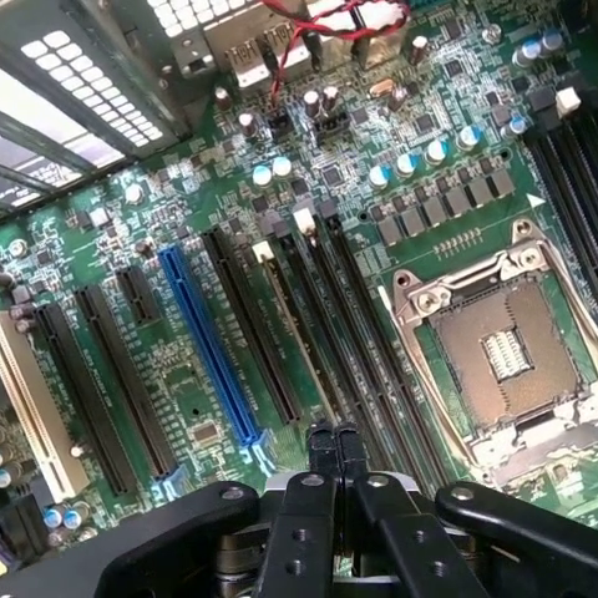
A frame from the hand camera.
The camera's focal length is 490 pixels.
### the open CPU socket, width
Approximately 7.8 cm

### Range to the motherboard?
Approximately 21.8 cm

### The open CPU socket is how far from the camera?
Approximately 21.0 cm

